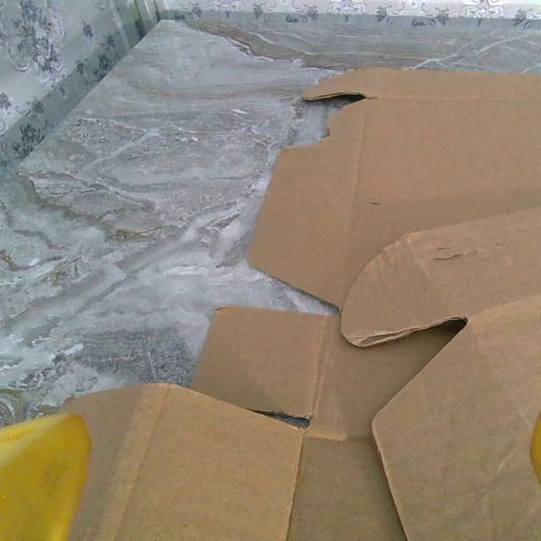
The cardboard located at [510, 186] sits 19.3 cm from the gripper's fingertips.
